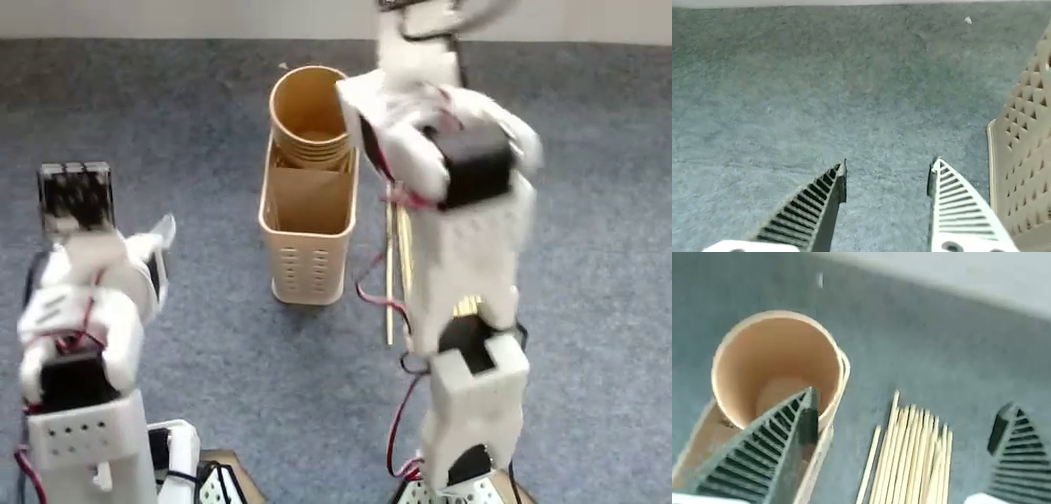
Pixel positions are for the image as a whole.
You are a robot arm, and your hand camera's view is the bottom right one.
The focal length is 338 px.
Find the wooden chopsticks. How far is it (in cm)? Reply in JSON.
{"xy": [913, 460], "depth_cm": 35.4}
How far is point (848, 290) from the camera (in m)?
0.457
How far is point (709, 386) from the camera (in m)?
0.382
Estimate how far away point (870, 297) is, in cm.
45.4
